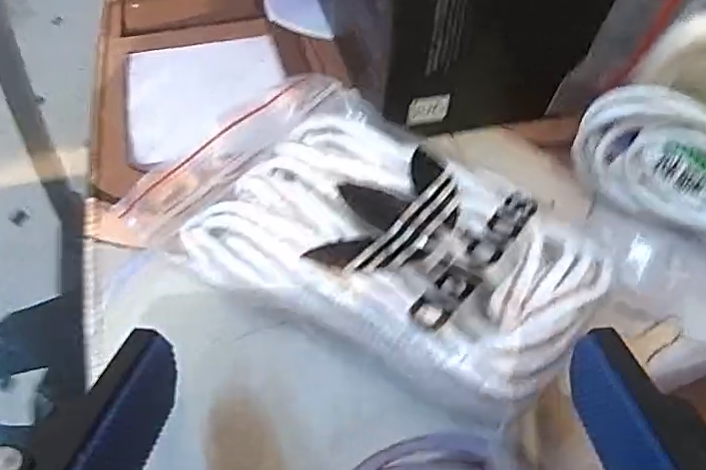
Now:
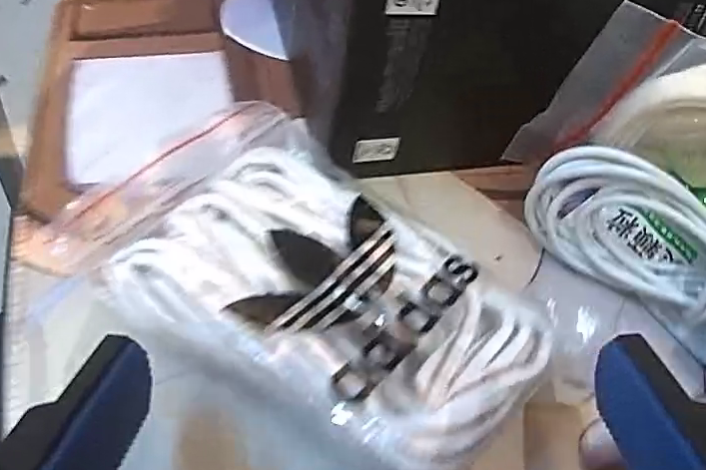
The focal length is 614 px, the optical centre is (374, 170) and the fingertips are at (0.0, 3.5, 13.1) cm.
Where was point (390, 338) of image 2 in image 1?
[460, 271]
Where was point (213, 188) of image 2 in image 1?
[279, 153]
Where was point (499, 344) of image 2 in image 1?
[563, 270]
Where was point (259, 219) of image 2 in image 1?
[325, 176]
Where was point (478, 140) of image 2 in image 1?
[523, 94]
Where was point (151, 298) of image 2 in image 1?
[228, 257]
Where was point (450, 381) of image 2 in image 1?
[521, 305]
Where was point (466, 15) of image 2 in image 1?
out of view
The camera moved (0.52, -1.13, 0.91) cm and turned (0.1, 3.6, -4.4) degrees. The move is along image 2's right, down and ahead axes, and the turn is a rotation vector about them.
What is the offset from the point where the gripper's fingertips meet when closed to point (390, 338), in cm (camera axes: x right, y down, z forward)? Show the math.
Match in image 1: (460, 271)
Lens distortion: small
Without the rotation = (460, 271) rotated by (-0.1, -3.6, 4.4) degrees = (413, 276)
Disparity in y = 276 - 338 = -62 px
Pixels from centre = 276 - 170 = 106 px
Depth = (focal length * move down - pixels from centre * move ahead) / disparity = (614 * (-1.13) - 106 * 0.91) / (-62) = (-693.82 - 96.46) / (-62) = -790.28 / (-62) = 12.7 cm
Right of the camera = (x - centre x) * depth / focal length = (390 - 374) * 12.7 / 614 = 0.3 cm
Down from the camera = (y - centre y) * depth / focal length = (338 - 170) * 12.7 / 614 = 3.5 cm
Offset = (right, down, depth) - fingertips = (0.3, 3.5, 12.7) - (0.0, 3.5, 13.1) = (0.3, 0.0, -0.4) cm
If I closed now, would that point be between the fingertips? yes
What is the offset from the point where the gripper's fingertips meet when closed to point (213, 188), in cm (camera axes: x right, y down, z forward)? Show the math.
Match in image 1: (279, 153)
Lens distortion: small
Without the rotation = (279, 153) rotated by (-0.1, -3.6, 4.4) degrees = (241, 145)
Disparity in y = 145 - 188 = -43 px
Pixels from centre = 145 - 170 = -25 px
Depth = (focal length * move down - pixels from centre * move ahead) / disparity = (614 * (-1.13) - (-25) * 0.91) / (-43) = (-693.82 - (-22.75)) / (-43) = -671.07 / (-43) = 15.6 cm
Right of the camera = (x - centre x) * depth / focal length = (213 - 374) * 15.6 / 614 = -4.1 cm
Down from the camera = (y - centre y) * depth / focal length = (188 - 170) * 15.6 / 614 = 0.5 cm
Offset = (right, down, depth) - fingertips = (-4.1, 0.5, 15.6) - (0.0, 3.5, 13.1) = (-4.1, -3.0, 2.5) cm
If I closed now, would that point be between the fingertips? no
